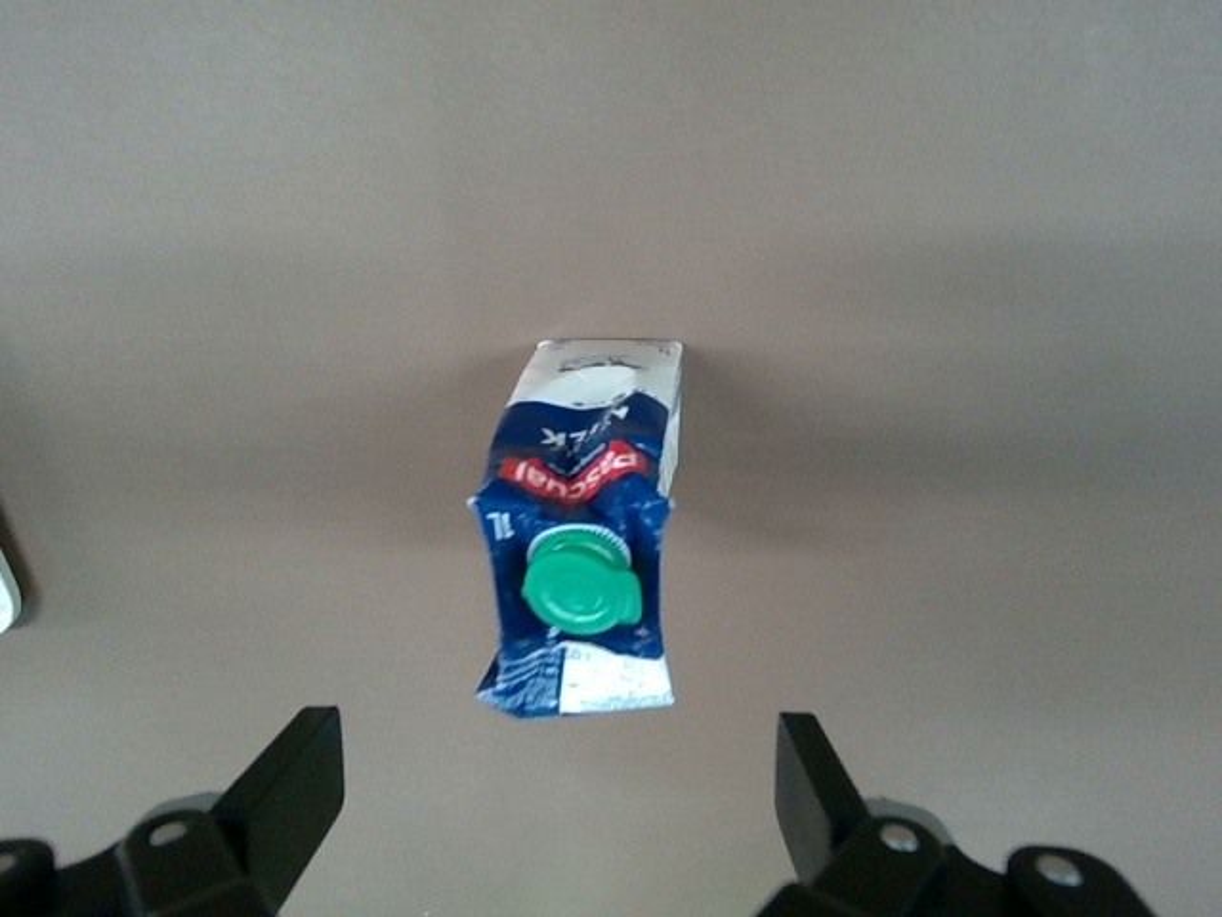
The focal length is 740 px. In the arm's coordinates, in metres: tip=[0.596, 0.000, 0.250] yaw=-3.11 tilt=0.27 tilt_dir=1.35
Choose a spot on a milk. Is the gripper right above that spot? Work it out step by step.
Milk: pixel (585, 556)
Where the gripper would land: (588, 603)
Gap right in the picture: about -0.001 m
Gap up in the picture: about 0.015 m
Picture right, in the arm's axes = (cos(yaw), sin(yaw)) = (cos(-3.11), sin(-3.11)) = (-1.000, -0.032)
Picture up, in the arm's axes = (-sin(yaw), cos(yaw)) = (0.032, -1.000)
Move = gap right * picture right + gap up * picture up = -0.001 * (-1.000, -0.032) + 0.015 * (0.032, -1.000) = (0.001, -0.015) m
Goal = tip + move = (0.596, 0.000) + (0.001, -0.015) = (0.597, -0.015) m
Length of the move = sqrt(0.001^2 + (-0.015)^2) = 0.015 m
Lined up (within 0.02 m)? 0.015 < 0.02, so yes
